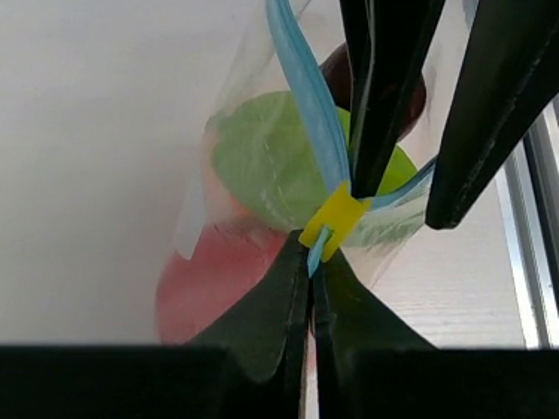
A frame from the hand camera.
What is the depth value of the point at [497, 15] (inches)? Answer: 4.6 inches
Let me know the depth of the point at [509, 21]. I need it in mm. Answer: 108 millimeters
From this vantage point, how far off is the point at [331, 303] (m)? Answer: 0.098 meters
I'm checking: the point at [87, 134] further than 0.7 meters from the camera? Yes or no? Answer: no
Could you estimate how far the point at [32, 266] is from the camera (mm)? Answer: 322 millimeters
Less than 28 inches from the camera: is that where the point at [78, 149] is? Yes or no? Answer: yes
